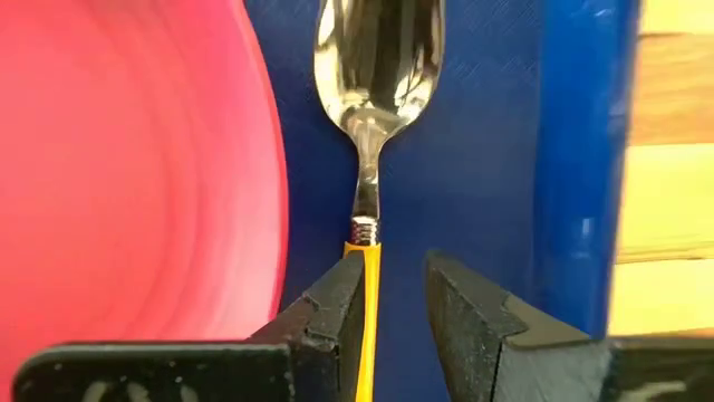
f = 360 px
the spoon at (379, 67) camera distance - 11.9 centimeters
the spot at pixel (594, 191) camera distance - 12.8 centimeters
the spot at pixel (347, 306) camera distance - 6.9 centimeters
